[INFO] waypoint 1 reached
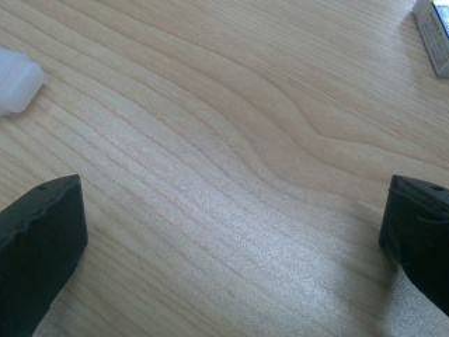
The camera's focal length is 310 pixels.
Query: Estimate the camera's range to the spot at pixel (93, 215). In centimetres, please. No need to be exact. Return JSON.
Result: {"answer_cm": 10}
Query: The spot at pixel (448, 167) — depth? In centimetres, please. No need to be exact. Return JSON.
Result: {"answer_cm": 11}
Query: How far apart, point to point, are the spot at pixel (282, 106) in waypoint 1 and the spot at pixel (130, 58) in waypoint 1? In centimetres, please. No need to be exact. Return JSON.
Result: {"answer_cm": 7}
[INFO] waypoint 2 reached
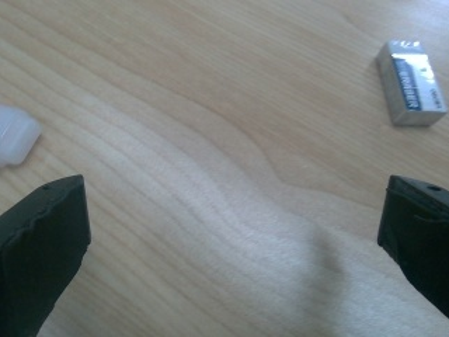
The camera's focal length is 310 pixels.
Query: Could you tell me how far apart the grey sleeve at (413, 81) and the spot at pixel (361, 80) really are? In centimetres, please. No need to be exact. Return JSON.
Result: {"answer_cm": 2}
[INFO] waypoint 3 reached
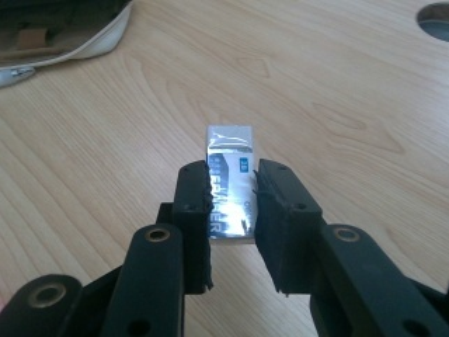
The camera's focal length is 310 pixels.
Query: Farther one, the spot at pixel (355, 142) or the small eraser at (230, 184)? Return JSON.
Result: {"answer": "spot at pixel (355, 142)"}
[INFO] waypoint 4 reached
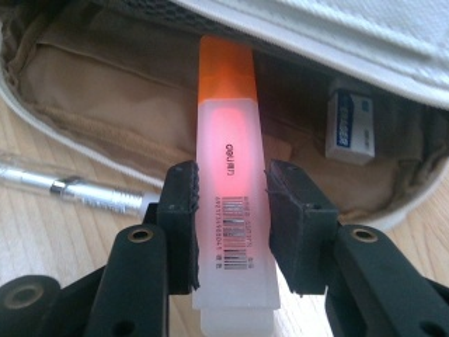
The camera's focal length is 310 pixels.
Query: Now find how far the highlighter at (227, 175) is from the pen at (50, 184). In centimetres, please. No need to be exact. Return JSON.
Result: {"answer_cm": 10}
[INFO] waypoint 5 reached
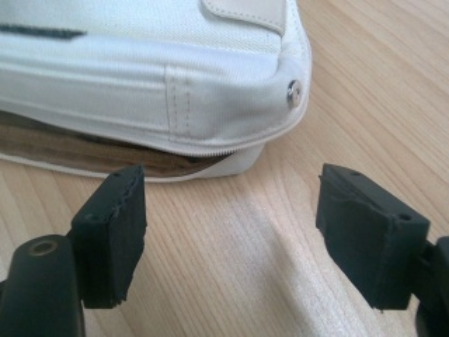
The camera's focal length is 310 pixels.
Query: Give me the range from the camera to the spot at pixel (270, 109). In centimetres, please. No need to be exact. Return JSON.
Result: {"answer_cm": 12}
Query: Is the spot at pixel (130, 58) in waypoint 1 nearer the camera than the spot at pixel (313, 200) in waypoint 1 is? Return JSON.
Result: {"answer": false}
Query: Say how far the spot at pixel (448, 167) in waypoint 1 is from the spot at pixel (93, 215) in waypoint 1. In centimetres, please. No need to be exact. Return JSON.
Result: {"answer_cm": 13}
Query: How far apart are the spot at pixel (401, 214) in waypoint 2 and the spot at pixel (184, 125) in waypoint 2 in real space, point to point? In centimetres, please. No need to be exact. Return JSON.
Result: {"answer_cm": 9}
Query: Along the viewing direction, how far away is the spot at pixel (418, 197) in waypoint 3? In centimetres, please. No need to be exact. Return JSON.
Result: {"answer_cm": 17}
